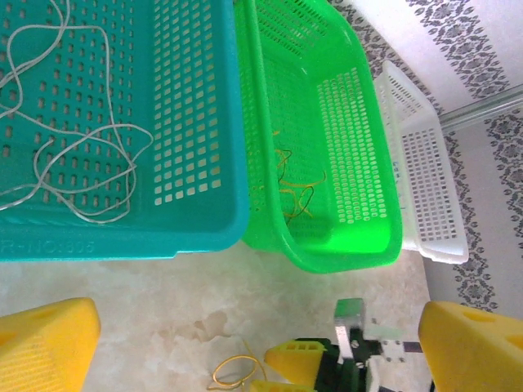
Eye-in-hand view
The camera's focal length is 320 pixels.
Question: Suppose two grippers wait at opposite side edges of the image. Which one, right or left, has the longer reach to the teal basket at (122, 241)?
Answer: Right

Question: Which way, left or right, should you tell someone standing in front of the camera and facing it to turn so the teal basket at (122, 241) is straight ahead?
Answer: Right

